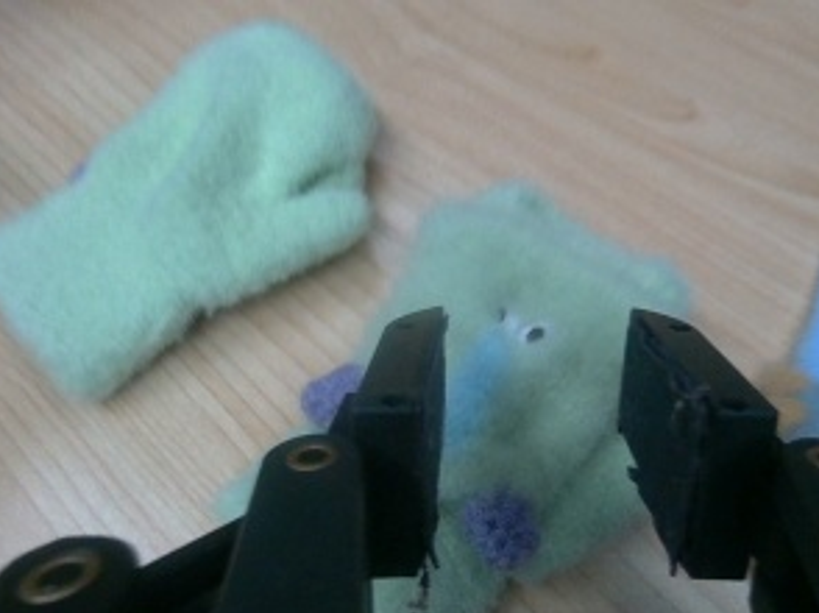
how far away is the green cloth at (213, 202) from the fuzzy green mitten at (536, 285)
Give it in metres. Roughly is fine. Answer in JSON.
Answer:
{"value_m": 0.09}
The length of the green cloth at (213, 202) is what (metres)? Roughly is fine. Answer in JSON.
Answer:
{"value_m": 0.11}
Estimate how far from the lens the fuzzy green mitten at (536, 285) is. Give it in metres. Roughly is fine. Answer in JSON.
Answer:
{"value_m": 0.12}
